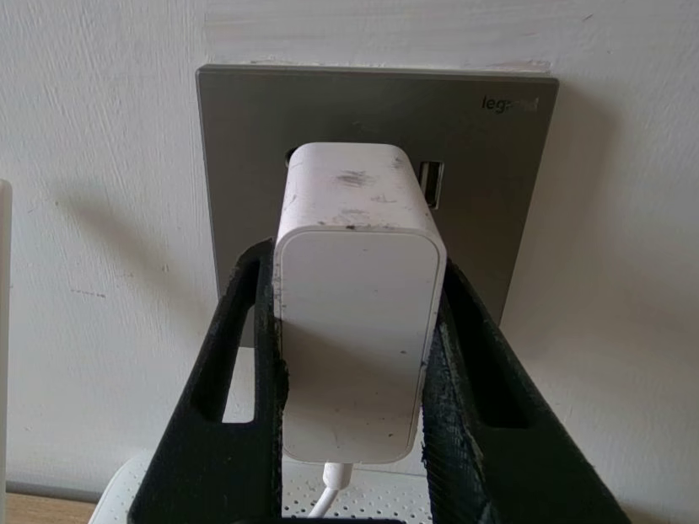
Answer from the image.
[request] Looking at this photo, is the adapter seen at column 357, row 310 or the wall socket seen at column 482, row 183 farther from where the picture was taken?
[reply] The wall socket.
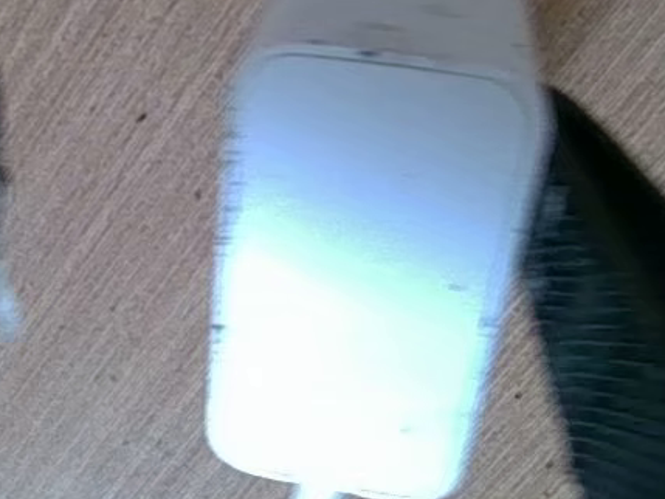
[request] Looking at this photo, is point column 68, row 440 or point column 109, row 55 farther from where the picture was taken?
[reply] Point column 68, row 440.
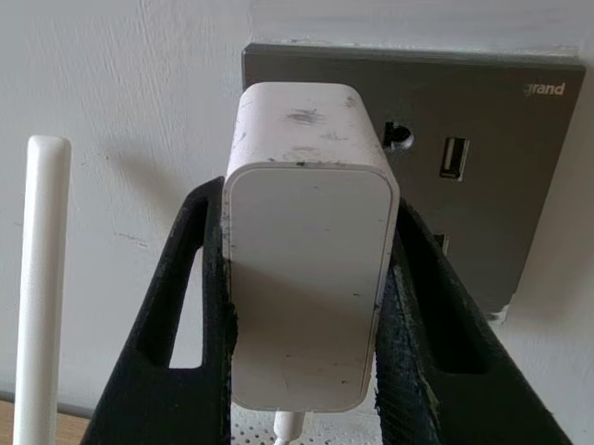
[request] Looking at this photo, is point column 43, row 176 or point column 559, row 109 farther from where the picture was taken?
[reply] Point column 43, row 176.
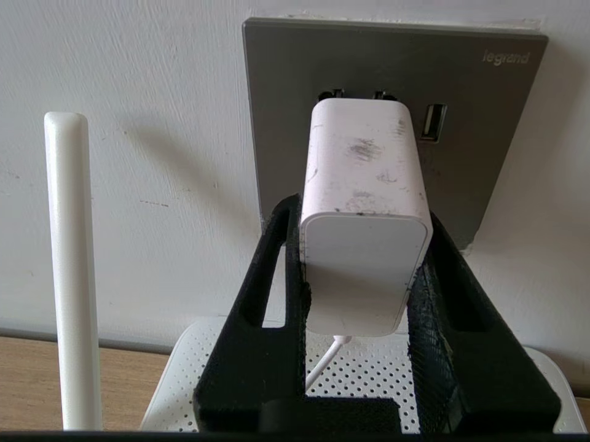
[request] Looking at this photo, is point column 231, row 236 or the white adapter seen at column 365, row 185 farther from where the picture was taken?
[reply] Point column 231, row 236.
